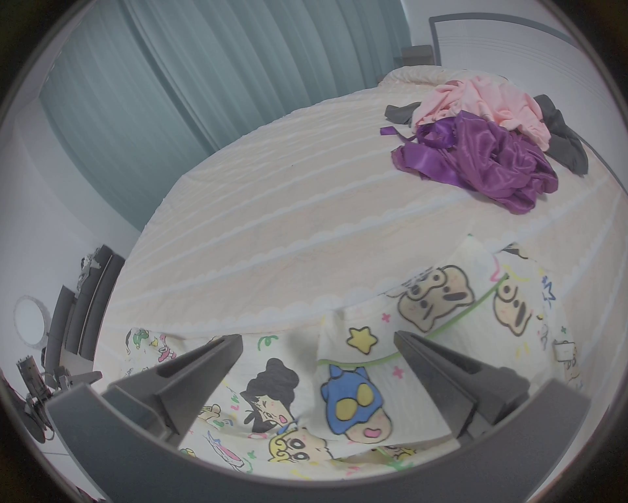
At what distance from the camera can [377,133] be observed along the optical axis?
30.3 cm

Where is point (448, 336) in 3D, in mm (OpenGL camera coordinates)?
(101, -63, -98)

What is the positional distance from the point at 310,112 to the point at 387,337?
0.87m

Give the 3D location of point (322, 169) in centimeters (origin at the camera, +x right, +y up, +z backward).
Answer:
(1.7, 14.5, -28.1)

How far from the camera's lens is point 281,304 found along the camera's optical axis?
16.2cm

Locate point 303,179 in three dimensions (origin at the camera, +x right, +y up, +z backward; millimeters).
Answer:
(-18, 125, -281)

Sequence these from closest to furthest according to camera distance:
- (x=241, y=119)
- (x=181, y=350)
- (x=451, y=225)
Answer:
(x=451, y=225)
(x=181, y=350)
(x=241, y=119)

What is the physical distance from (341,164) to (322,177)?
0.142 feet

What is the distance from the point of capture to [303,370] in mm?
120

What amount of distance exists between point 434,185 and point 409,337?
0.632 feet

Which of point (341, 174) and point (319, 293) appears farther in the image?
point (341, 174)

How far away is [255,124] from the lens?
3.429ft

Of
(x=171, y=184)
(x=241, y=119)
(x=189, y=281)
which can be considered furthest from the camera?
(x=171, y=184)

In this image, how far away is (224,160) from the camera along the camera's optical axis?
0.63 meters

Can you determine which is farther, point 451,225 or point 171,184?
point 171,184

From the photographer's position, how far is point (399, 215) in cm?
17.3

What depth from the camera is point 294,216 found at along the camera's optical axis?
0.756 ft

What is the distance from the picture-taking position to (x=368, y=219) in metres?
0.18

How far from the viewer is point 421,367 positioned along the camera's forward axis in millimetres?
62

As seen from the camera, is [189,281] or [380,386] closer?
[380,386]

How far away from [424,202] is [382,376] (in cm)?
17.9

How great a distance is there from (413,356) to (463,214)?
0.16 m

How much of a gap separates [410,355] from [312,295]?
9.9 cm
